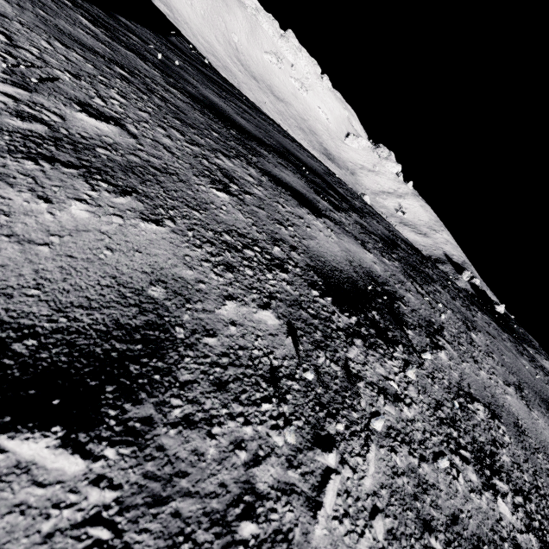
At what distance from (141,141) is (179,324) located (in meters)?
0.96

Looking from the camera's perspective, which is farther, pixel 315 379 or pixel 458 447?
pixel 458 447

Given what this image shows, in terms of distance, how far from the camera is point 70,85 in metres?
1.19

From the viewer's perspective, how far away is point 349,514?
0.70m

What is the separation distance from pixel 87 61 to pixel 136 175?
93 centimetres

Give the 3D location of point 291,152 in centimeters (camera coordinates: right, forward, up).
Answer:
(24, 397, 175)

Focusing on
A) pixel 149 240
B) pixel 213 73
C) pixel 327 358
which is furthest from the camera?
pixel 213 73

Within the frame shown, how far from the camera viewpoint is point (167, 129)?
151 cm

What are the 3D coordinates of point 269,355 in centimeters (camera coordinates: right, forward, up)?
(-2, 89, -26)

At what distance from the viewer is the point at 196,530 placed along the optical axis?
0.51 metres

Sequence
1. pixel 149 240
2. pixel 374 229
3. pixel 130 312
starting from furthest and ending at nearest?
pixel 374 229 → pixel 149 240 → pixel 130 312

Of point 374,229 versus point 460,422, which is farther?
point 374,229

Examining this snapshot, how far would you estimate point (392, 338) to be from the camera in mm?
1560

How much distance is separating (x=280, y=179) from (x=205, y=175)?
1.03 meters

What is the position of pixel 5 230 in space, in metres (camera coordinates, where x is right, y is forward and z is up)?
(-0.63, 0.64, 0.10)

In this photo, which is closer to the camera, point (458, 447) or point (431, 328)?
point (458, 447)

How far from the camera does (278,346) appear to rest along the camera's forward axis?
943 mm

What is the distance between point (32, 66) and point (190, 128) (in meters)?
0.78

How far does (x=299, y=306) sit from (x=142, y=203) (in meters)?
0.73

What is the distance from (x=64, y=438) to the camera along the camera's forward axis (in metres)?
0.48

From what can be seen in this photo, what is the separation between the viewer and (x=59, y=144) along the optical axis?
92cm

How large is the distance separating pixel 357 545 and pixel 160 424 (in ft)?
1.85

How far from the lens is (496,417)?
1774mm
